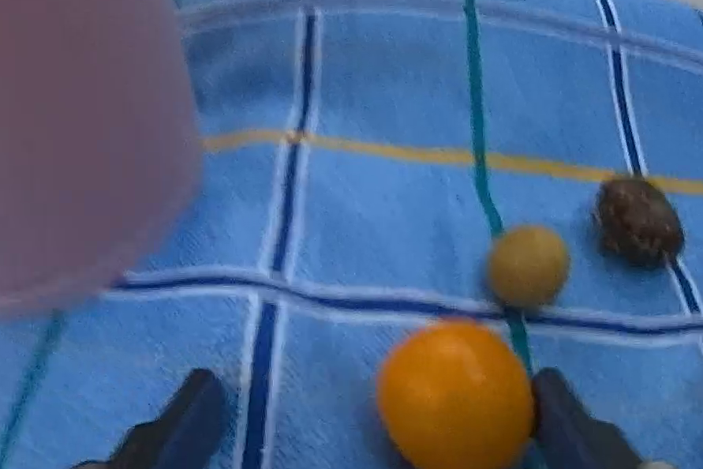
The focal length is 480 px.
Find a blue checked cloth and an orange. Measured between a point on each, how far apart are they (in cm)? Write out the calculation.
Blue checked cloth: at (337, 228), depth ≈ 16.7 cm
Orange: at (455, 392), depth ≈ 10.1 cm
Gap across the image ≈ 4.9 cm
Depth gap = 16.7 - 10.1 = 6.6 cm
Total distance = √(gap across the image² + depth gap²) = √(4.9² + 6.6²) = 8.2 cm
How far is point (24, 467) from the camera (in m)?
0.100
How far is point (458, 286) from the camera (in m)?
0.153
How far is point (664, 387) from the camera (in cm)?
13.4
